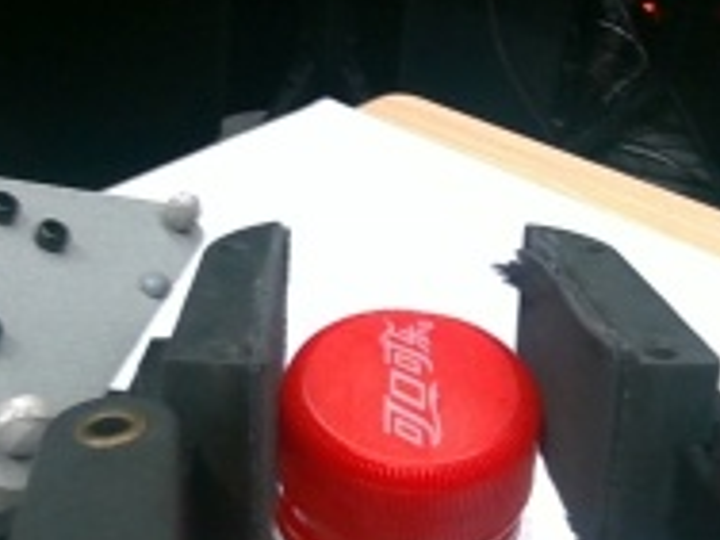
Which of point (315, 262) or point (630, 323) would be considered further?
point (315, 262)

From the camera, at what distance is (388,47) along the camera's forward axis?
5.367 feet

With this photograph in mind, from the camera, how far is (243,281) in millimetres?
87

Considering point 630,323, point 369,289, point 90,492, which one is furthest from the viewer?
point 369,289

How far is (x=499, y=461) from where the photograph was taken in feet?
0.28

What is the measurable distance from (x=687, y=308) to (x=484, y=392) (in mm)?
413

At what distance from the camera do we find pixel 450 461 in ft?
0.27

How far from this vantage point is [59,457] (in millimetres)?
63

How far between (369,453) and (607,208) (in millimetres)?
517

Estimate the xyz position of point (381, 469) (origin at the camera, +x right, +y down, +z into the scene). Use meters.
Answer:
(0.002, 0.019, 0.081)

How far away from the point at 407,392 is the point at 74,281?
0.05m

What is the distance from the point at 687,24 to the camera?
75.39 inches

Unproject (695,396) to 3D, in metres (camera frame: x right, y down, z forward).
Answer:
(0.030, 0.011, 0.075)

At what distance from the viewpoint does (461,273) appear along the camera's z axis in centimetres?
48.6

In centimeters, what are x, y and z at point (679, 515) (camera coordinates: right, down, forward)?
(2.9, 2.2, 7.8)

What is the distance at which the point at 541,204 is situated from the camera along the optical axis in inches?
21.92

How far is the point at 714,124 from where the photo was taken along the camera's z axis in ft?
5.89

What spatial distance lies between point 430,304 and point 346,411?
37.8 centimetres

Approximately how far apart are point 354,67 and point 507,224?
3.632 feet

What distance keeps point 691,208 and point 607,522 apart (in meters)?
0.54

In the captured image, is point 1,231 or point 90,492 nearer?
point 90,492

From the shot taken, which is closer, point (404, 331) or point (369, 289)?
point (404, 331)

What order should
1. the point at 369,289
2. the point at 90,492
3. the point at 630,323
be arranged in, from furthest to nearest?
the point at 369,289
the point at 630,323
the point at 90,492
